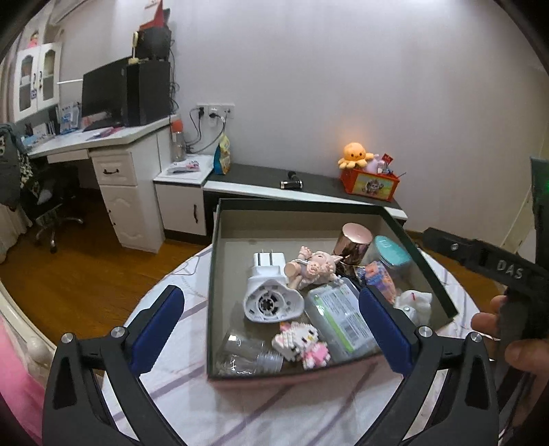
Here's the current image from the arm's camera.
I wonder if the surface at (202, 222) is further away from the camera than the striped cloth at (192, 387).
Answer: yes
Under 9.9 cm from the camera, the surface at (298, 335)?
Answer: no
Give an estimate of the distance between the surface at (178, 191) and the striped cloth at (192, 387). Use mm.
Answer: 1051 mm
